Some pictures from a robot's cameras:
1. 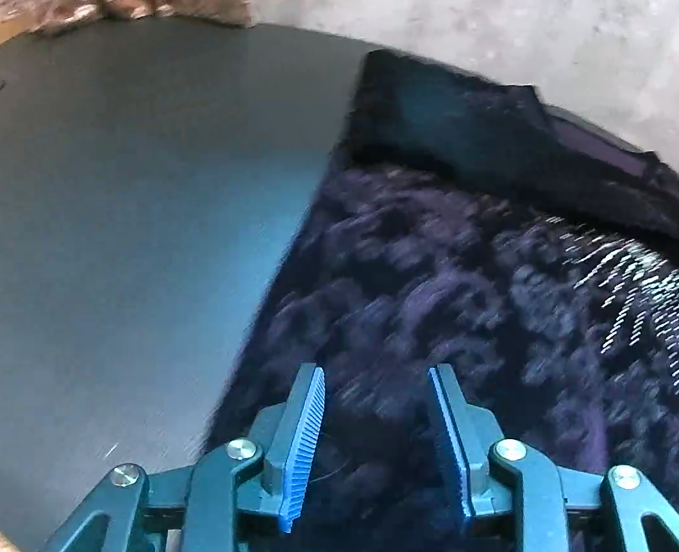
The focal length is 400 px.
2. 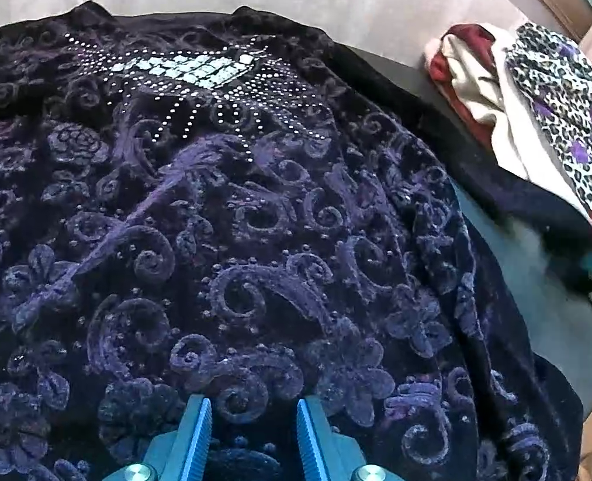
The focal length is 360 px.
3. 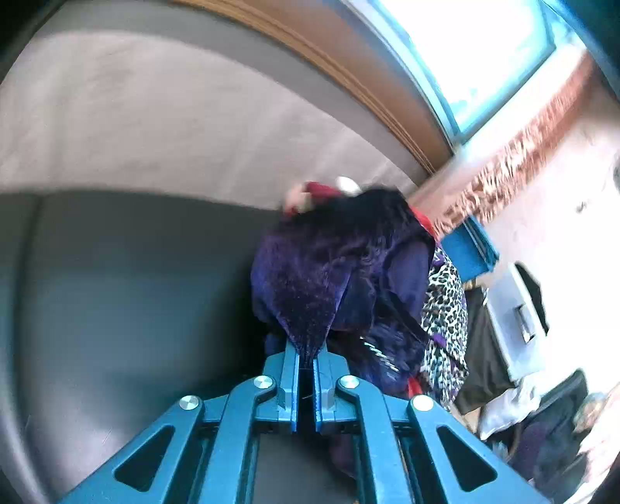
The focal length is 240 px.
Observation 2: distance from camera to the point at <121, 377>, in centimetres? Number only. 10.3
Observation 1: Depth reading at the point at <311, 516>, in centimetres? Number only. 11.5
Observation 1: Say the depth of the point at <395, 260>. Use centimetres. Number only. 19.3
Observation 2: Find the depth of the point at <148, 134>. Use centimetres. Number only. 18.6
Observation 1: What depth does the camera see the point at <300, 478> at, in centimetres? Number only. 7.9
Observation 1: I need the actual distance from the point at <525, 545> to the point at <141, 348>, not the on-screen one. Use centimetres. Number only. 14.7
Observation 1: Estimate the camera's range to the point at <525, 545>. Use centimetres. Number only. 4.8
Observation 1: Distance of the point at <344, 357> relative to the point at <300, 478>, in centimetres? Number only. 7.8
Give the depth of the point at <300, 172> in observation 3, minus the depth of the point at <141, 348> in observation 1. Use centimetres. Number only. 31.3
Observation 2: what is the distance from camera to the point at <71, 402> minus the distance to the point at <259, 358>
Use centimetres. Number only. -3.1
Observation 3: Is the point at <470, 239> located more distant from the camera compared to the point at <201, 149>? Yes.
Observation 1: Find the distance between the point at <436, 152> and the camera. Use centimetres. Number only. 25.6
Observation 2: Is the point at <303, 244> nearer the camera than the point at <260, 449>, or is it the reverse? point at <260, 449>
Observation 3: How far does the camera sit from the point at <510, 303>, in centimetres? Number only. 53.6
